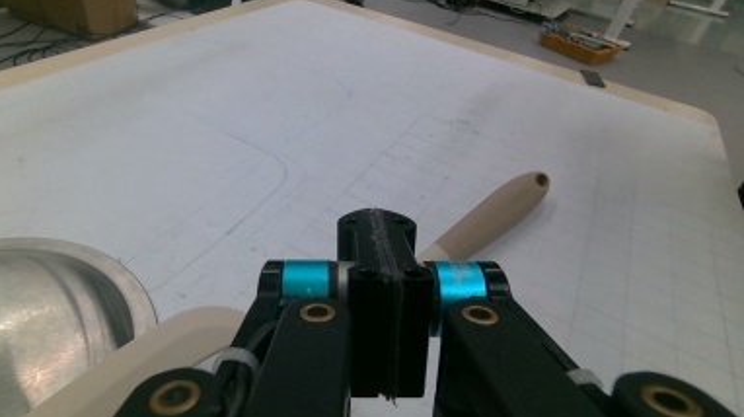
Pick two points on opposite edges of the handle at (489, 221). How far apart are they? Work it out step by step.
True span ~ 2.1 cm
Opposite edges: (477, 206), (500, 235)
Span in the image = sqrt((500 - 477)**2 + (235 - 206)**2) = 37 px
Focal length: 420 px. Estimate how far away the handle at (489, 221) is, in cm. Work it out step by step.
Distance from the camera = focal length * true span / span in the image = 420 * 2.1 / 37 = 23.8 cm
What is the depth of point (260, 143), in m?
0.296
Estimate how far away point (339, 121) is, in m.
0.331
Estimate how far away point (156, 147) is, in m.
0.280
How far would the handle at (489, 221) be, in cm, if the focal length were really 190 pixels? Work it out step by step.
Distance from the camera = focal length * true span / span in the image = 190 * 2.1 / 37 = 10.8 cm
